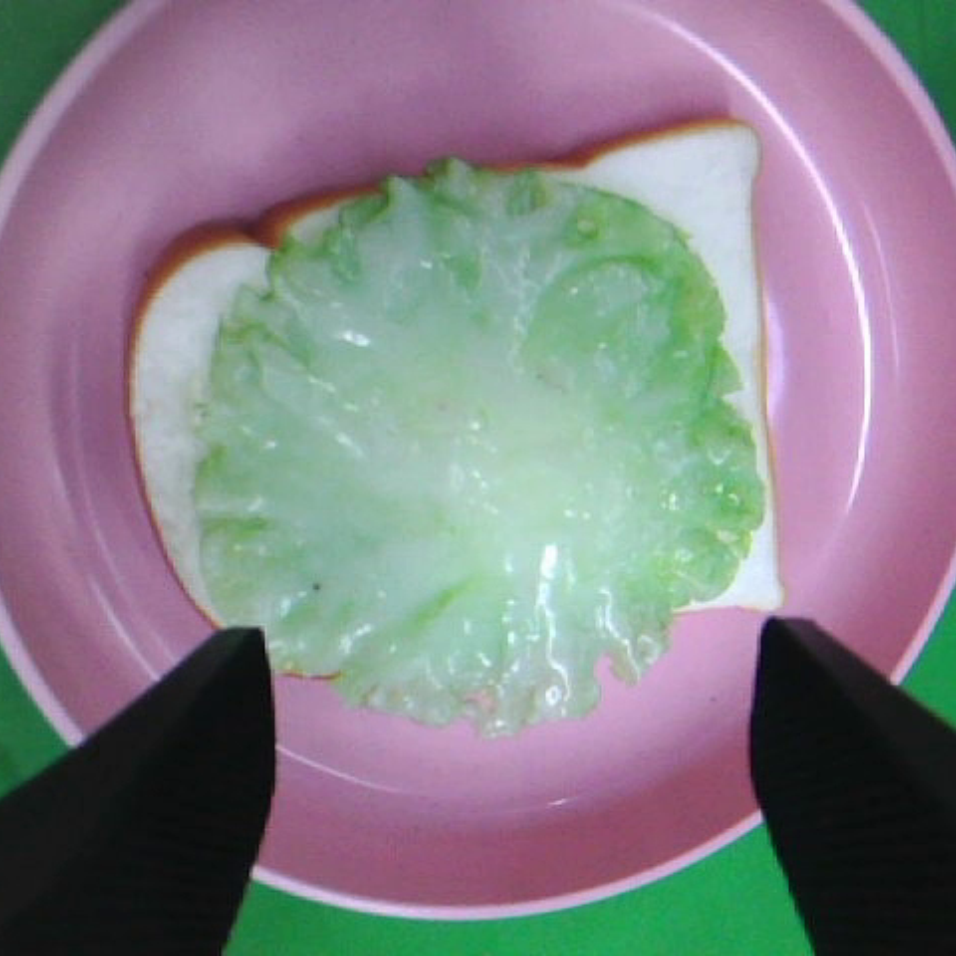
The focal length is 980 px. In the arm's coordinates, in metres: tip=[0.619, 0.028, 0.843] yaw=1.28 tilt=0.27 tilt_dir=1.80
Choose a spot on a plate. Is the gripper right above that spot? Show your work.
Plate: pixel (210, 110)
Going straight down, the gripper lands at: (408, 505)
Error right in the image ≈ -0.035 m
Error up in the image ≈ 0.074 m
Image right, in the arm's axes = (cos(yaw), sin(yaw)) = (cos(1.28), sin(1.28)) = (0.287, 0.958)
Image up, in the arm's axes = (-sin(yaw), cos(yaw)) = (-0.958, 0.287)
Move = error right × image right + error up × image up = -0.035 × (0.287, 0.958) + 0.074 × (-0.958, 0.287) = (-0.081, -0.012) m
Goal = tip + move = (0.619, 0.028) + (-0.081, -0.012) = (0.538, 0.016) m
Distance to move = √((-0.081)² + (-0.012)²) = 0.082 m
Lined up (within 0.02 m)? 0.082 ≥ 0.02, so no
